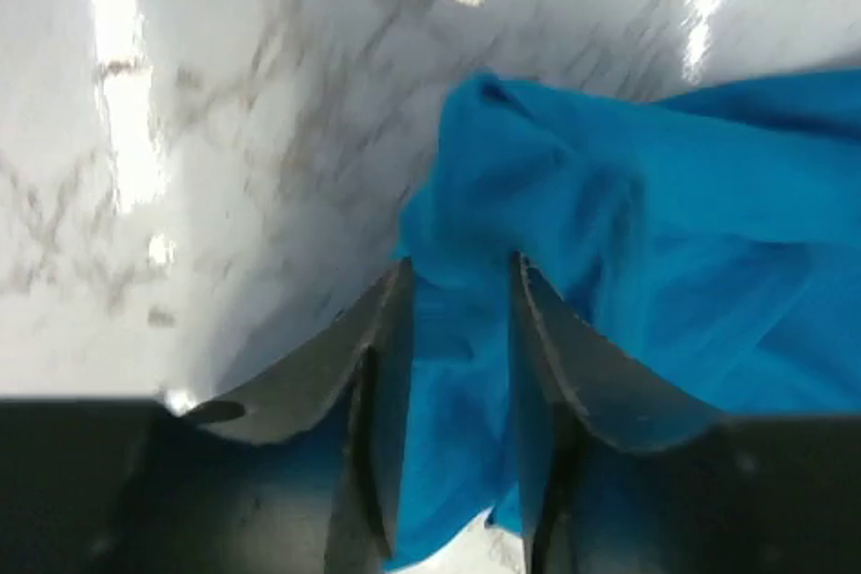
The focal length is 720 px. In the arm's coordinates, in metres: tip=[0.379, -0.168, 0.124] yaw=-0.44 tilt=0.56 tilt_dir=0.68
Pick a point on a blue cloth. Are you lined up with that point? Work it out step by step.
Blue cloth: pixel (796, 241)
Going straight down, the gripper lands at: (379, 125)
Error right in the image: about 0.164 m
Error up in the image: about -0.057 m
Image right, in the arm's axes = (cos(yaw), sin(yaw)) = (cos(-0.44), sin(-0.44)) = (0.905, -0.426)
Image up, in the arm's axes = (-sin(yaw), cos(yaw)) = (0.426, 0.905)
Move = error right * image right + error up * image up = 0.164 * (0.905, -0.426) + (-0.057) * (0.426, 0.905) = (0.124, -0.121) m
New position = tip + move = (0.379, -0.168) + (0.124, -0.121) = (0.503, -0.289) m
Distance to move = sqrt(0.124^2 + (-0.121)^2) = 0.173 m
Lined up (within 0.02 m)? 0.173 >= 0.02, so no
